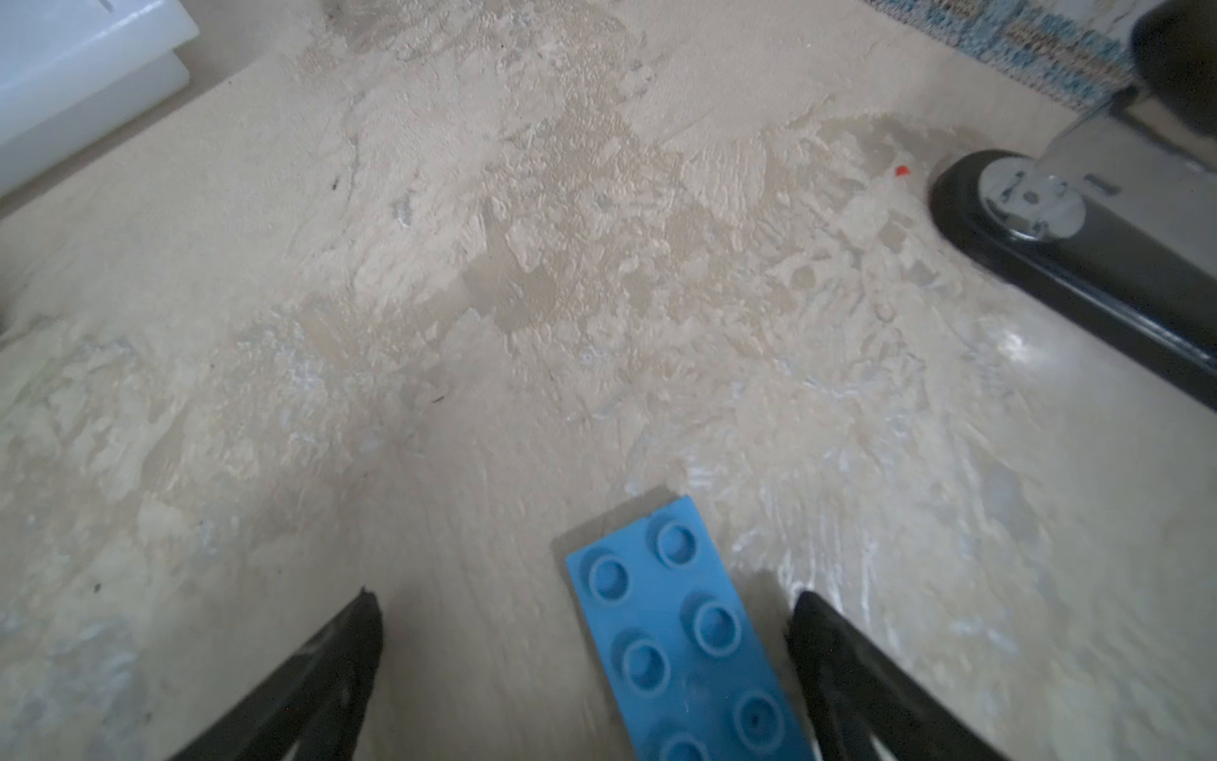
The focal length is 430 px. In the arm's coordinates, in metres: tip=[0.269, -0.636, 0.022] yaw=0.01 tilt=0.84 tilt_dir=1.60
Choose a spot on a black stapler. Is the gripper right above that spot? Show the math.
Black stapler: pixel (1085, 264)
Going straight down, the gripper lands at: (580, 613)
Gap right in the image: about 0.141 m
Gap up in the image: about 0.079 m
Image right, in the arm's axes = (cos(yaw), sin(yaw)) = (cos(0.01), sin(0.01)) = (1.000, 0.010)
Image up, in the arm's axes = (-sin(yaw), cos(yaw)) = (-0.010, 1.000)
Move = gap right * image right + gap up * image up = 0.141 * (1.000, 0.010) + 0.079 * (-0.010, 1.000) = (0.140, 0.080) m
New position = tip + move = (0.269, -0.636) + (0.140, 0.080) = (0.409, -0.556) m
Distance to move = sqrt(0.140^2 + 0.080^2) = 0.161 m
Lined up (within 0.02 m)? 0.161 >= 0.02, so no
